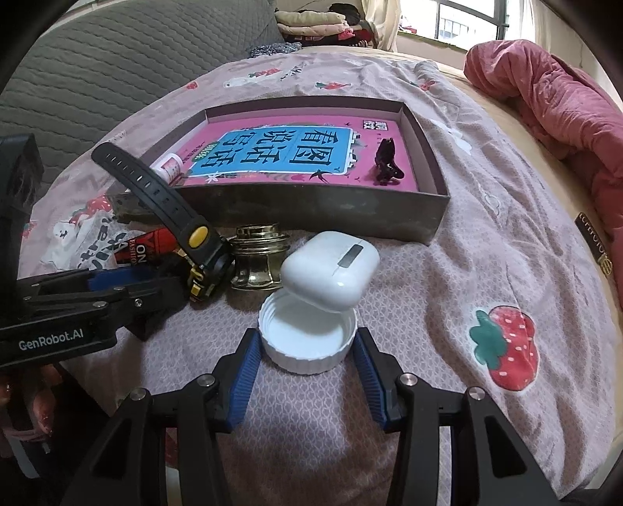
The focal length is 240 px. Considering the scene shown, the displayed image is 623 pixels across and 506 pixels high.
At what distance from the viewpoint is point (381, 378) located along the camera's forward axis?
7.9 cm

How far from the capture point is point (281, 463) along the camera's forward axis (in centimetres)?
8.8

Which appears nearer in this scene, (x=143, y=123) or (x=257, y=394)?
(x=257, y=394)

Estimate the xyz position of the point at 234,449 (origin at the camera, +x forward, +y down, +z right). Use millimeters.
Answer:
(92, 89, -38)

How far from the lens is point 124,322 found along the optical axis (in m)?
0.10

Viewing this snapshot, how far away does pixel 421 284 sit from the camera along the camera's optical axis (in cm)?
13.5

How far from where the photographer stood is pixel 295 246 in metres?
0.16

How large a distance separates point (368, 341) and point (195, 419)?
79mm

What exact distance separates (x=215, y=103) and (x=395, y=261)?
0.48 meters

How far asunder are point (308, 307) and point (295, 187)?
7.0cm

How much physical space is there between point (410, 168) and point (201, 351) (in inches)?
8.53

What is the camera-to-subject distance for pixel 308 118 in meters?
0.28

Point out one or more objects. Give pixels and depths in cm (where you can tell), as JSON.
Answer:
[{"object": "white cap", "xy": [307, 338], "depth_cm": 11.9}, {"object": "grey padded headboard", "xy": [97, 78]}, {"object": "white earbud case", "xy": [331, 268], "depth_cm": 11.5}]

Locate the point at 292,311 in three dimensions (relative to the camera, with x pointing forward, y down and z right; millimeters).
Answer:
(128, 21, -9)

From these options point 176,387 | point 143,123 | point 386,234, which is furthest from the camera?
point 143,123

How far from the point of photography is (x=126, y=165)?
0.312 ft

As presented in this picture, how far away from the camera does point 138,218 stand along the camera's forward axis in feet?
0.61

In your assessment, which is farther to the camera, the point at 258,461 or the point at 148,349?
the point at 148,349
